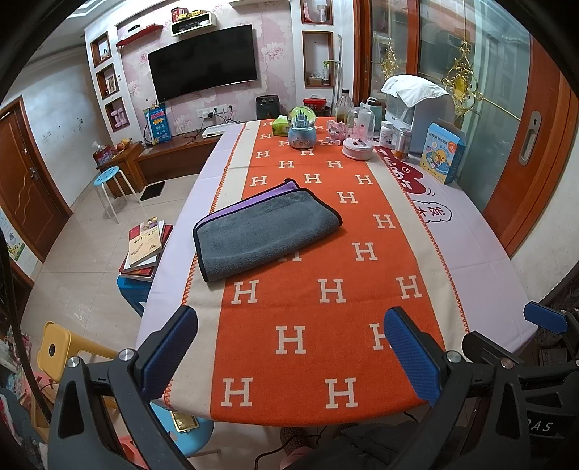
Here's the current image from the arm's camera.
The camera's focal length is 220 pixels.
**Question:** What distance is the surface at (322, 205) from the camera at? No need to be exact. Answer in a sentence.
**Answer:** The surface at (322, 205) appears at a camera distance of 48 centimeters.

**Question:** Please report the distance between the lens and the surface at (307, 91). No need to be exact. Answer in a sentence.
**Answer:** The range from the camera to the surface at (307, 91) is 181 centimeters.

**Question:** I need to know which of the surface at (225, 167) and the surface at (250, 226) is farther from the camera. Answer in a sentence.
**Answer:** In terms of distance to the camera, between the surface at (225, 167) and the surface at (250, 226) the larger belongs to the surface at (225, 167).

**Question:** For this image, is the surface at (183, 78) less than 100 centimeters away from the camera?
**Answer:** Nope.

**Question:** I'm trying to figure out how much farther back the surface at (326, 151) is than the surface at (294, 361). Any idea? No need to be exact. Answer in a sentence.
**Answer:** From the camera, the surface at (326, 151) is more distant than the surface at (294, 361) by 42 centimeters.

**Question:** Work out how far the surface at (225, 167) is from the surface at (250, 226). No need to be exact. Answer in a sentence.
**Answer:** As the crow flies, the surface at (225, 167) to the surface at (250, 226) is 33 centimeters.

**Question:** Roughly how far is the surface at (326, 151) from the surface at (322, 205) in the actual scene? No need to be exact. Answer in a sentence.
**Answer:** Measured in 3D, the distance from the surface at (326, 151) to the surface at (322, 205) is 34 centimeters.

